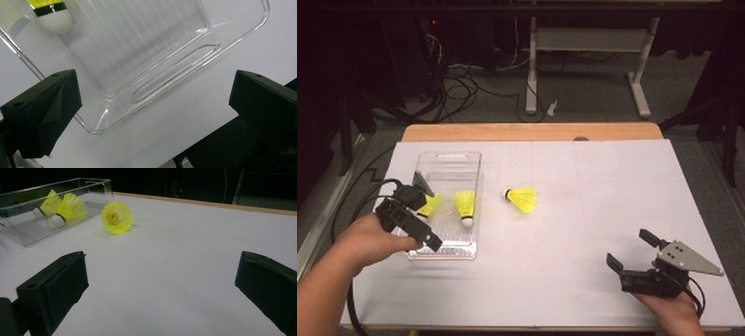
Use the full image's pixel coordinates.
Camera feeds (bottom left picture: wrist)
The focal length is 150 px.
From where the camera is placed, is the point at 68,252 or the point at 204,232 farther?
the point at 204,232

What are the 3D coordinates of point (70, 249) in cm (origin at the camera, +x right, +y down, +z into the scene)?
(-14.0, -0.4, 27.4)

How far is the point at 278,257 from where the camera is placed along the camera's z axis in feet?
0.73

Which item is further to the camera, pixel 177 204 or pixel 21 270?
pixel 177 204

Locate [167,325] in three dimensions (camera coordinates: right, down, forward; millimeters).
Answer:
(19, 73, 149)

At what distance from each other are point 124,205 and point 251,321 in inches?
10.64

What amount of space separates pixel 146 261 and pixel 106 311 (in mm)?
95

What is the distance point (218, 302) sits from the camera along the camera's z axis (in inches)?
6.59

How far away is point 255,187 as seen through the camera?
4.276 ft

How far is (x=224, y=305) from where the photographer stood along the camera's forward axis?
0.16 m

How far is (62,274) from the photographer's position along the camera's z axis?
0.07m

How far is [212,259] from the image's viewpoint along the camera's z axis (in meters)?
0.23

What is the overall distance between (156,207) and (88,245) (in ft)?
0.76

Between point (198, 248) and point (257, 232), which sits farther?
point (257, 232)

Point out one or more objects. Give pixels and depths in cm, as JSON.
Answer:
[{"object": "loose shuttlecock", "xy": [116, 217], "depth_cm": 31.6}, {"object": "tray", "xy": [71, 182], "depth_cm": 45.2}]

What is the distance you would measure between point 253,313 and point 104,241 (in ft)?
0.82

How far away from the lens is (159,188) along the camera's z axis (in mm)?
1594

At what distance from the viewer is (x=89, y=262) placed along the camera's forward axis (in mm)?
239
